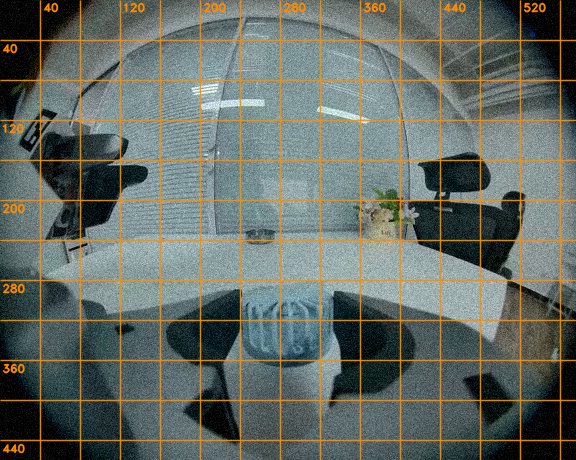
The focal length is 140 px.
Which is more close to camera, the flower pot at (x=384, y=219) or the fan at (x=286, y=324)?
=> the fan
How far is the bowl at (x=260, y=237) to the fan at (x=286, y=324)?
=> ~35.8 centimetres
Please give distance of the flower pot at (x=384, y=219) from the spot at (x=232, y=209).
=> ~59.4 centimetres
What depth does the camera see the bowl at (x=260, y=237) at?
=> ~41.2 centimetres
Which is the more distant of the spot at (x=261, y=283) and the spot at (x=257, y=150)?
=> the spot at (x=257, y=150)
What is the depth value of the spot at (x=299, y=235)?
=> ~54.8 centimetres
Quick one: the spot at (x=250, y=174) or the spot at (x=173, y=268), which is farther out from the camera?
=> the spot at (x=250, y=174)
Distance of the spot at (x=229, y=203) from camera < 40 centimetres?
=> nope
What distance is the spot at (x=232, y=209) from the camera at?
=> ~54.5 centimetres
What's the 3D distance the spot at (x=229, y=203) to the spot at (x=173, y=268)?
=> ~36.2 centimetres
